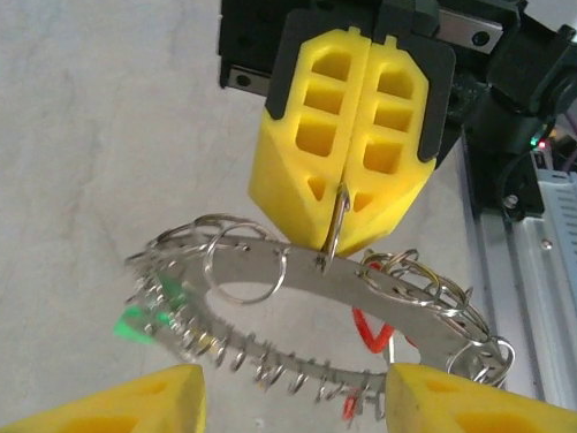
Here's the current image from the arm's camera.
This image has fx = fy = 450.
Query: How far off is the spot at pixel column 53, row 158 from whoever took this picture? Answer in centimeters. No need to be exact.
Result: 46 cm
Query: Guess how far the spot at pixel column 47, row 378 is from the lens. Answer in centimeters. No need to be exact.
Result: 33 cm
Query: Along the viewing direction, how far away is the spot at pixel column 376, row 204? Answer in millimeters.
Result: 120 mm
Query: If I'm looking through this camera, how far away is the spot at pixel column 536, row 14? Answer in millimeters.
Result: 368 mm
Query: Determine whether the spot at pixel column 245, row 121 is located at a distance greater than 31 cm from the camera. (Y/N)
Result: Y
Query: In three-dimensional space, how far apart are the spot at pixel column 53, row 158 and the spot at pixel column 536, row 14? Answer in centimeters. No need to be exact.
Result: 46 cm
